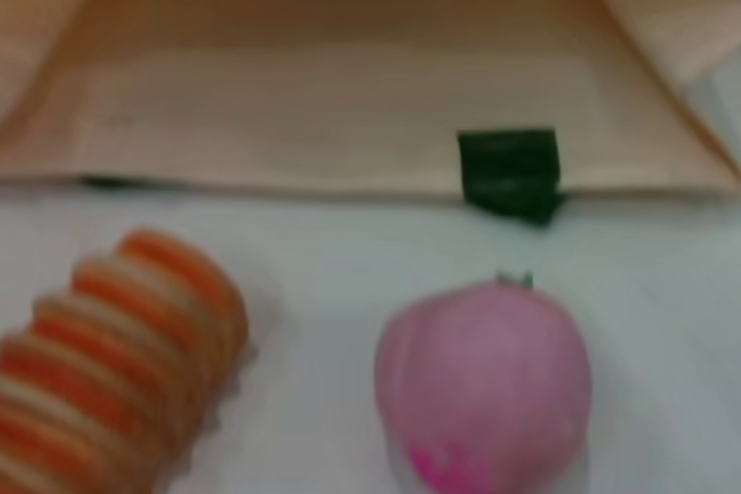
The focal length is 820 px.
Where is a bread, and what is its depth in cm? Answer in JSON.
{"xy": [95, 370], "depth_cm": 21.6}
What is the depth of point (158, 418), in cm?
22.3
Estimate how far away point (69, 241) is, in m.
0.291
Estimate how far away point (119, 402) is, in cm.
21.5
